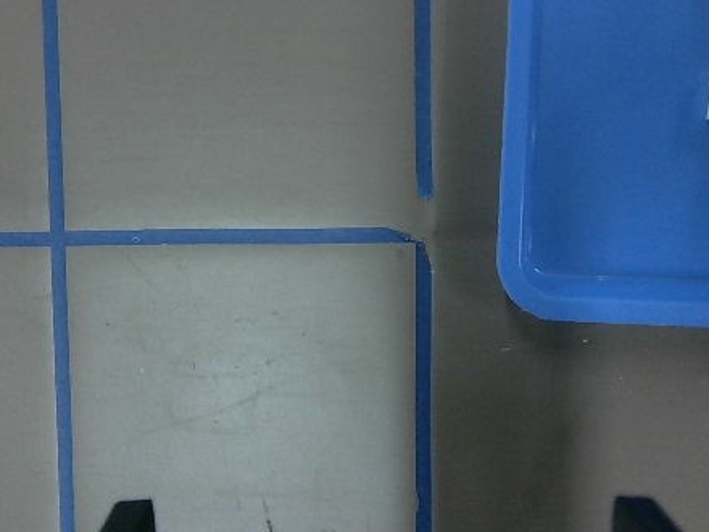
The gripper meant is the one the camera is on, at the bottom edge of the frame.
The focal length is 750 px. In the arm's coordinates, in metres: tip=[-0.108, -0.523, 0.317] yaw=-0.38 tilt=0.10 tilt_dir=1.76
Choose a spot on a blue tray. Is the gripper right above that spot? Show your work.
Blue tray: at (650, 215)
Spot straight below the gripper: (380, 311)
Error right in the image ~ 0.170 m
Error up in the image ~ 0.059 m
Image right, in the arm's axes = (cos(yaw), sin(yaw)) = (cos(-0.38), sin(-0.38)) = (0.929, -0.371)
Image up, in the arm's axes = (-sin(yaw), cos(yaw)) = (0.371, 0.929)
Move = error right * image right + error up * image up = 0.170 * (0.929, -0.371) + 0.059 * (0.371, 0.929) = (0.180, -0.008) m
New position = tip + move = (-0.108, -0.523) + (0.180, -0.008) = (0.072, -0.531) m
Distance to move = sqrt(0.180**2 + (-0.008)**2) = 0.180 m
Lined up (within 0.02 m)? 0.180 >= 0.02, so no
